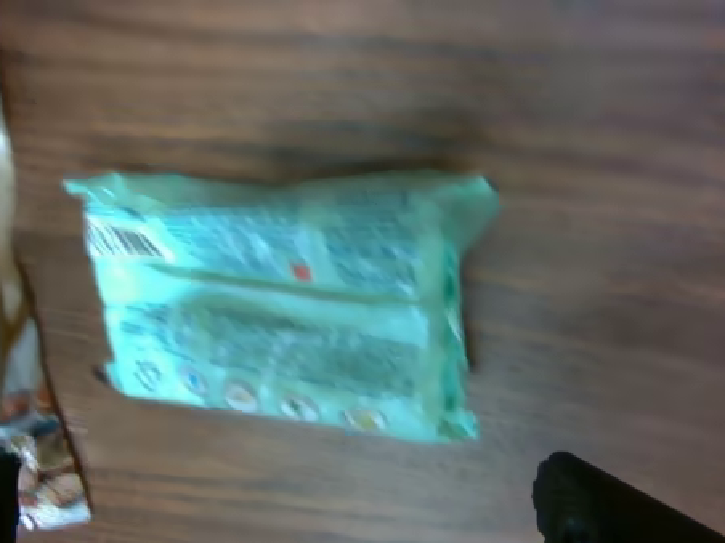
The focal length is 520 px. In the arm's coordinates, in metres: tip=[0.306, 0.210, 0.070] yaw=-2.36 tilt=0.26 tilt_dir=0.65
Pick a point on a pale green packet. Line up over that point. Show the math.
Pale green packet: pixel (281, 287)
Going straight down, the gripper lands at: (337, 348)
Offset right in the image: about -0.016 m
Offset up in the image: about 0.014 m
Image right, in the arm's axes = (cos(yaw), sin(yaw)) = (cos(-2.36), sin(-2.36)) = (-0.710, -0.704)
Image up, in the arm's axes = (-sin(yaw), cos(yaw)) = (0.704, -0.710)
Move = offset right * image right + offset up * image up = -0.016 * (-0.710, -0.704) + 0.014 * (0.704, -0.710) = (0.021, 0.001) m
New position = tip + move = (0.306, 0.210) + (0.021, 0.001) = (0.327, 0.211) m
Distance to move = sqrt(0.021^2 + 0.001^2) = 0.021 m
Lined up already (within 0.02 m)? 0.021 >= 0.02, so no
